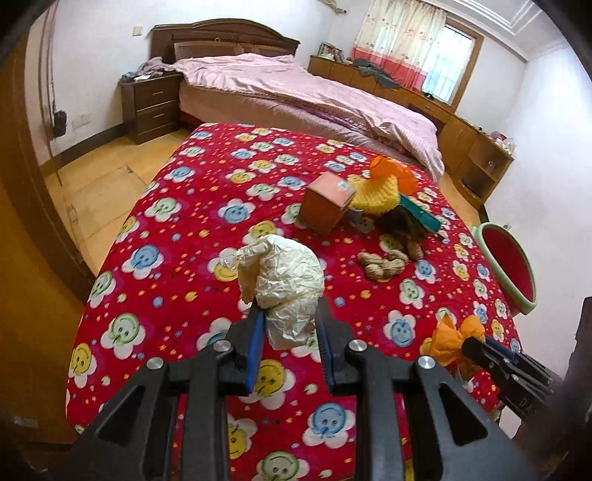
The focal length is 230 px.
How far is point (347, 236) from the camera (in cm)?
26.5
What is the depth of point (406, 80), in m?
2.401
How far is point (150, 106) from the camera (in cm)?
119.9
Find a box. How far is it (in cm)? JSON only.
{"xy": [328, 196], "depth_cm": 22.6}
